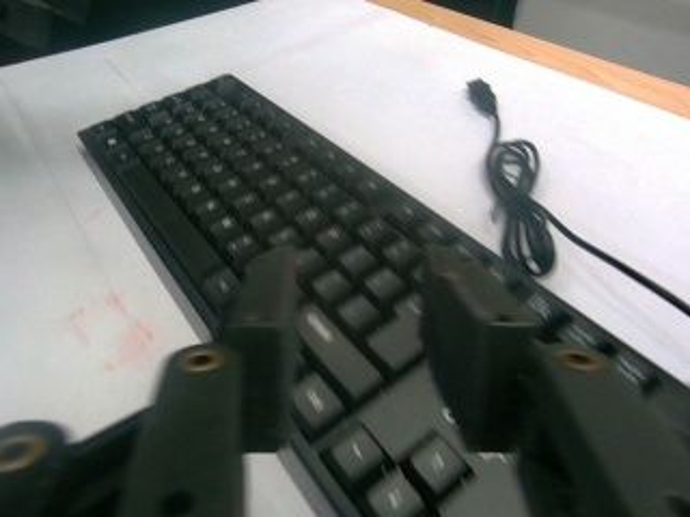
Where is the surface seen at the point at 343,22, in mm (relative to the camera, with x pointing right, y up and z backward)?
(-2, 250, -494)

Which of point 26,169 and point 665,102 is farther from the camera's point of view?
point 665,102

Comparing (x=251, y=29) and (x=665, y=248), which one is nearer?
(x=665, y=248)

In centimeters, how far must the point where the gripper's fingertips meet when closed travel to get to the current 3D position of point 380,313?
8.9

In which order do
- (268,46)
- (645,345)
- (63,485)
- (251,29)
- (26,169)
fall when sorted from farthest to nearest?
1. (251,29)
2. (268,46)
3. (26,169)
4. (645,345)
5. (63,485)

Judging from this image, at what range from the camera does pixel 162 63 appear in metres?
0.432

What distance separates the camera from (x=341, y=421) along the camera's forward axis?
170 mm

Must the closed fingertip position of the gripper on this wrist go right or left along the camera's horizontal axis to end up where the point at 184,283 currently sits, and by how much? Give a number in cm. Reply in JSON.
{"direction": "left", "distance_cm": 8.0}

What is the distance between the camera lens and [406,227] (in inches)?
9.34

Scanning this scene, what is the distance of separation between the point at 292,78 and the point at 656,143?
11.03 inches

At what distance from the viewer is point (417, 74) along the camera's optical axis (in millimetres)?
407

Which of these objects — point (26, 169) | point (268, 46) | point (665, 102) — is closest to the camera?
point (26, 169)

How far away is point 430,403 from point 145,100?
344 millimetres

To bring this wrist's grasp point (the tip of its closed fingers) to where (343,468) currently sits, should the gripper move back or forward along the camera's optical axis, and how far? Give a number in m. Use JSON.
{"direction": "forward", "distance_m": 0.043}

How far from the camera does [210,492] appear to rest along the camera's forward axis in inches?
1.93

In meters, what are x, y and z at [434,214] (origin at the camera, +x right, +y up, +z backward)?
(0.045, 0.023, -0.244)

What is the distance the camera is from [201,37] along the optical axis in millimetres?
473

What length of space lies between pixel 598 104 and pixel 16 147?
1.452 feet

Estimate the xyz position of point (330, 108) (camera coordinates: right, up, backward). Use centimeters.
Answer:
(-1.1, 11.7, -36.6)

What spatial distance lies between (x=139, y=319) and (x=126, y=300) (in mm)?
16

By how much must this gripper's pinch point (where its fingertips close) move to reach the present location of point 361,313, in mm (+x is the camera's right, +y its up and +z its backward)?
(4, -17, -86)

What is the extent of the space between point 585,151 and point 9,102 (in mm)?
458

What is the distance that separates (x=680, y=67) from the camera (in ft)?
5.161

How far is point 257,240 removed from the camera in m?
0.237

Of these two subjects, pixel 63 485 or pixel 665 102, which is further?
pixel 665 102

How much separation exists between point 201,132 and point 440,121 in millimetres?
173

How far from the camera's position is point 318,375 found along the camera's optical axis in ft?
0.591
